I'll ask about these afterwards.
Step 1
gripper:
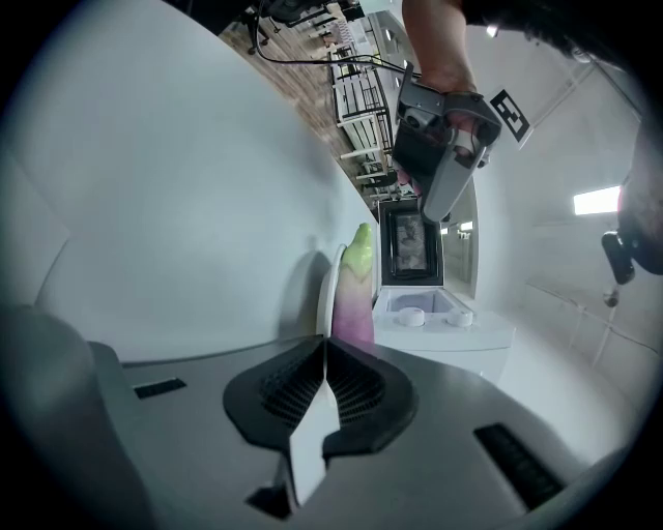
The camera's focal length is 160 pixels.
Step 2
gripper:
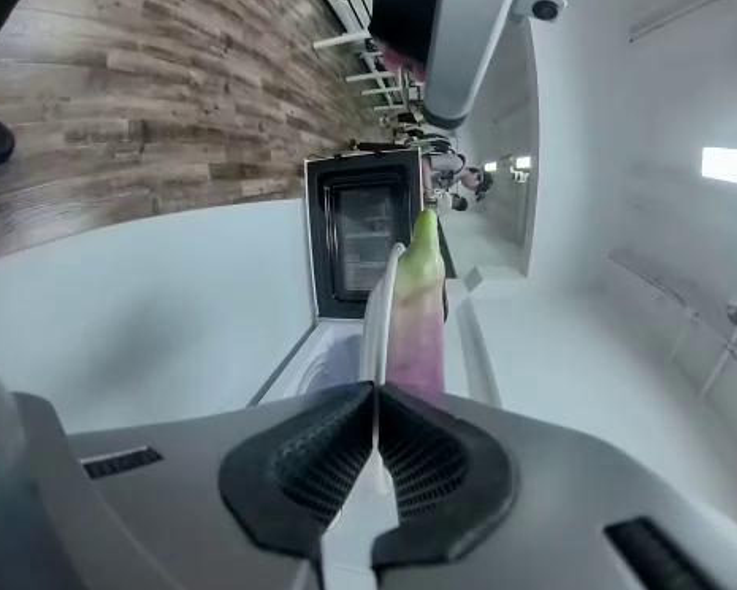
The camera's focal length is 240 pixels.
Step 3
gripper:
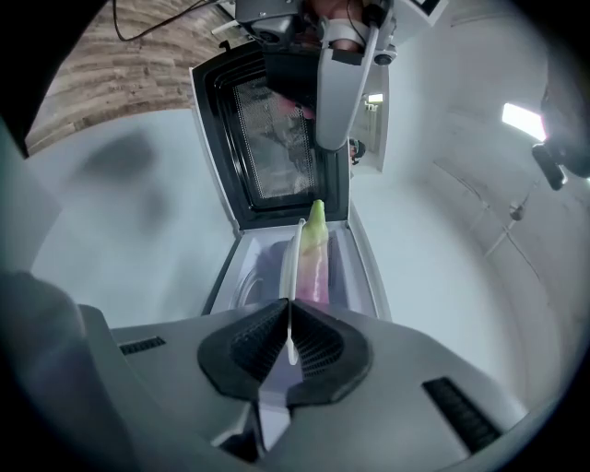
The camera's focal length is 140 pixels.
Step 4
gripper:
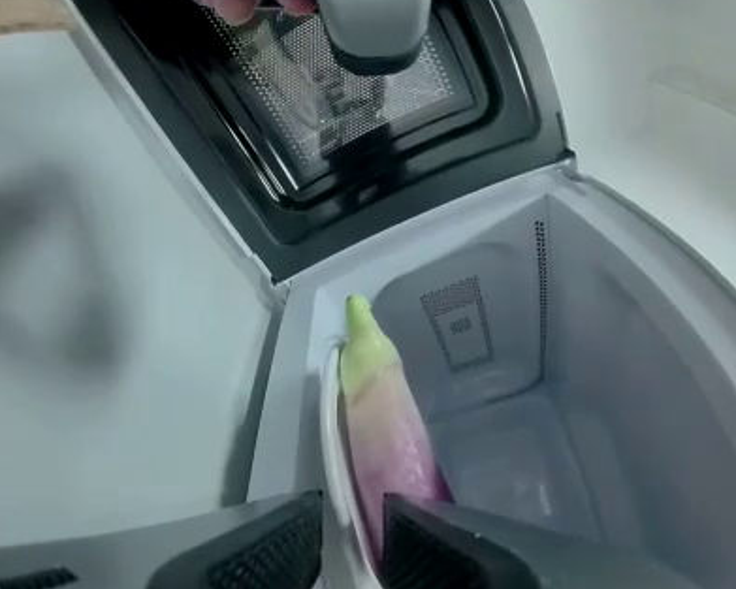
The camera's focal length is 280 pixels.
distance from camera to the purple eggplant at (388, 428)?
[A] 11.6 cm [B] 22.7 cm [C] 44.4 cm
A
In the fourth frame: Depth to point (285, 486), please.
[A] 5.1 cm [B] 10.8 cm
B
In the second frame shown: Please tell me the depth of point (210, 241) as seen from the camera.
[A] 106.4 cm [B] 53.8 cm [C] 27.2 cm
C
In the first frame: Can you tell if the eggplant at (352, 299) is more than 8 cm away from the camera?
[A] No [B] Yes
B
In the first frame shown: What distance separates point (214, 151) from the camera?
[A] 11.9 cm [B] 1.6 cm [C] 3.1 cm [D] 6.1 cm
D
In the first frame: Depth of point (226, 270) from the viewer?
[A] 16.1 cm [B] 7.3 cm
B
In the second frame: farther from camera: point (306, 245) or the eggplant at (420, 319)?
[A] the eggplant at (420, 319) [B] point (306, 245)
B
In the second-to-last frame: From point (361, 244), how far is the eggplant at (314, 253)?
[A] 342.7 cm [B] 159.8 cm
B
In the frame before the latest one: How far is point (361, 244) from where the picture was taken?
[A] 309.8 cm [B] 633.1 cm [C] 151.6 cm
C
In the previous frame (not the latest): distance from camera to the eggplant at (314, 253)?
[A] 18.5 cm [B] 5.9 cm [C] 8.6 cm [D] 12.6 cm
D
